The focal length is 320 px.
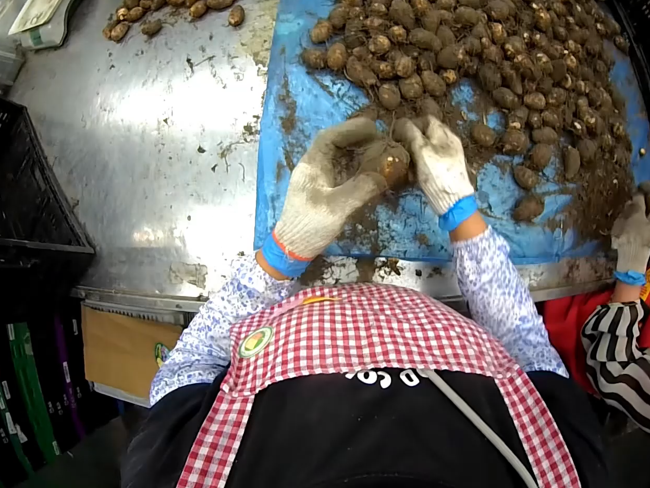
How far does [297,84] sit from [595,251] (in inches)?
26.79

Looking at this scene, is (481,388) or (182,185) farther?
(182,185)

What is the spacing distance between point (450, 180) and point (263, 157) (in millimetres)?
320

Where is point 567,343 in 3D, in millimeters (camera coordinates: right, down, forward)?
(518, 225, 521)

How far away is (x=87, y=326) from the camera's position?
782mm

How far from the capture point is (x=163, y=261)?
0.55m

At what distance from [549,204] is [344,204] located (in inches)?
17.43

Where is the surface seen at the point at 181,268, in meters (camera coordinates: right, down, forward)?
(-0.260, 0.047, 0.541)

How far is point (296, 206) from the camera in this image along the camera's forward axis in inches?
11.49

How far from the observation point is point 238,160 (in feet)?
1.75

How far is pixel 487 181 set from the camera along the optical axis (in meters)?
0.51

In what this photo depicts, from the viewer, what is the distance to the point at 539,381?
0.746 ft

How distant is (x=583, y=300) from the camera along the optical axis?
0.52 metres

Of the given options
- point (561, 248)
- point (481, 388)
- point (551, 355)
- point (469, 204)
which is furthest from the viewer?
point (561, 248)

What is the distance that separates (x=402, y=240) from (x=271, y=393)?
37.0 cm

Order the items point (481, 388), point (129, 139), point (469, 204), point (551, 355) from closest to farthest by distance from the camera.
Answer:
point (481, 388)
point (551, 355)
point (469, 204)
point (129, 139)

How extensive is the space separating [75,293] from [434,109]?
0.80 metres

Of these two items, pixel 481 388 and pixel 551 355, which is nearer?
pixel 481 388

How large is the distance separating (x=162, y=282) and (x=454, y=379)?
1.726ft

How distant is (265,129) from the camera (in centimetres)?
52.6

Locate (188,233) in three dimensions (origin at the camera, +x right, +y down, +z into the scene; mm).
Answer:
(-244, -16, 540)

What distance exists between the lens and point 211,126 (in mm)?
540

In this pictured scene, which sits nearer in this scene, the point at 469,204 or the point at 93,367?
the point at 469,204
